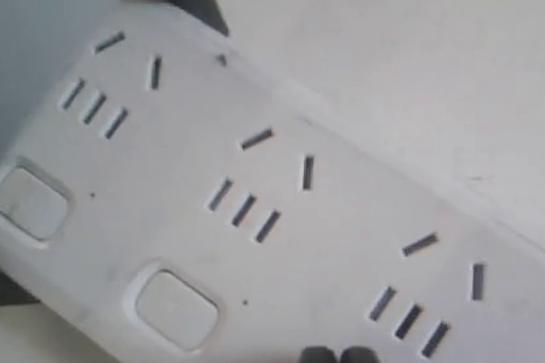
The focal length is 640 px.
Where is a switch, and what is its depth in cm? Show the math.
Pixel: (43, 200)
Edges: (1, 184), (61, 225)
Span in pixels = √((61 − 1)² + (225 − 184)²) = 73 px
True span ≈ 1.7 cm
Distance from the camera = focal length × true span ÷ span in pixels = 640 × 1.7 ÷ 73 = 14.9 cm
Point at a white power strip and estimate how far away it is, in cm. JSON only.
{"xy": [174, 206], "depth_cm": 14.2}
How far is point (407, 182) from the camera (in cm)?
13.9
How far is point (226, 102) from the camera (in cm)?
14.6
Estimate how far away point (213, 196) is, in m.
0.142
